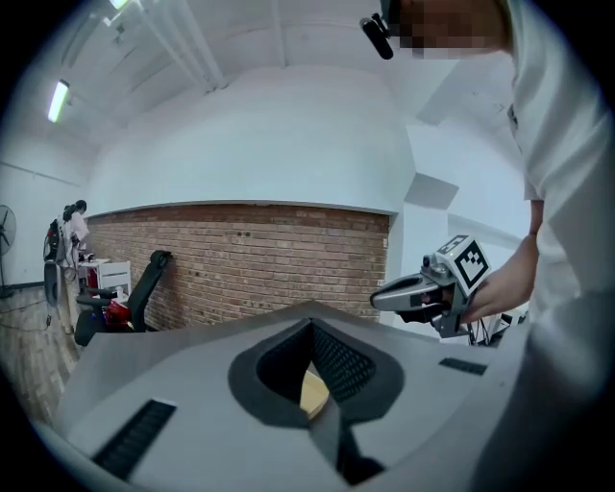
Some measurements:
- the point at (249, 298) depth from viewpoint: 103.6 cm
- depth to the point at (228, 296): 103.9 cm
- the point at (351, 134) z-depth: 91.1 cm
- depth reading for the point at (382, 173): 90.4 cm
- depth reading for the point at (386, 176): 90.3 cm
- depth at the point at (281, 113): 92.5 cm
- the point at (408, 214) depth estimate: 83.0 cm
